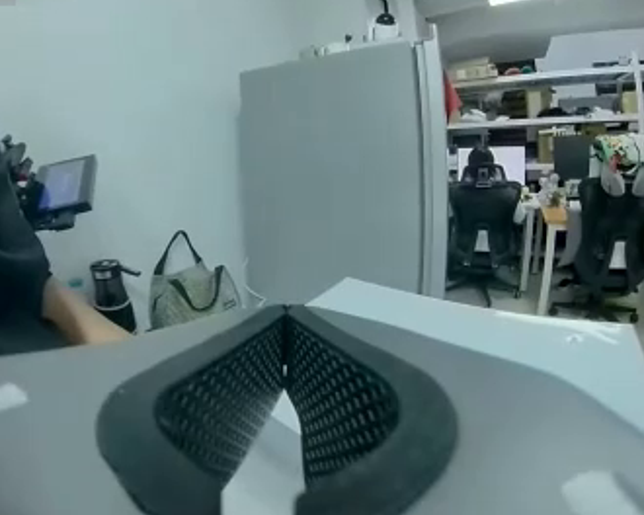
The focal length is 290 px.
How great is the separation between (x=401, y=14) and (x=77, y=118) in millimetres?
1734

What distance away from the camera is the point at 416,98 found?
56.0 cm

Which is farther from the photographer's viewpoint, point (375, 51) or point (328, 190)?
point (328, 190)

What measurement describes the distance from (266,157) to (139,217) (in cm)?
37.5

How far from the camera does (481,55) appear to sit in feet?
9.890

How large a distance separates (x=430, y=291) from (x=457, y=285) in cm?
193.1

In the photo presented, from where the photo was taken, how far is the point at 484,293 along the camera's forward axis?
2222mm

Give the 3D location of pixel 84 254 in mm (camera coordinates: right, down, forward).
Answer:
(-557, 26, 596)

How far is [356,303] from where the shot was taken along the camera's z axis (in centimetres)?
46.4

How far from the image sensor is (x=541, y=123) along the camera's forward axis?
2.077 m

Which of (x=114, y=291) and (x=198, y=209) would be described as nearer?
(x=114, y=291)

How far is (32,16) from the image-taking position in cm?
32.2

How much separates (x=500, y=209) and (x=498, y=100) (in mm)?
1848

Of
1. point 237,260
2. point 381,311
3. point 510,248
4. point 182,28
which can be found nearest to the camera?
point 381,311

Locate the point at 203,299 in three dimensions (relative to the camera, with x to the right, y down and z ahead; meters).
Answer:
(-0.298, 0.117, 0.749)

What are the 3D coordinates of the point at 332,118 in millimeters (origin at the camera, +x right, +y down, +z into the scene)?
(30, -325, 646)

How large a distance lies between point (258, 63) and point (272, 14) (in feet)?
0.783

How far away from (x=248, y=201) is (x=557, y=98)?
3949mm

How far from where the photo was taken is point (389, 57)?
54.5 cm

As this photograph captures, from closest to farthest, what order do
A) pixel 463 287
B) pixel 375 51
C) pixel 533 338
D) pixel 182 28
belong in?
pixel 533 338 → pixel 375 51 → pixel 182 28 → pixel 463 287

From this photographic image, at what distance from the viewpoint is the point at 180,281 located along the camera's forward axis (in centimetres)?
70.9

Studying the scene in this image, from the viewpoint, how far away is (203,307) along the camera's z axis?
746 mm

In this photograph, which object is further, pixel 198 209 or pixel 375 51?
pixel 198 209
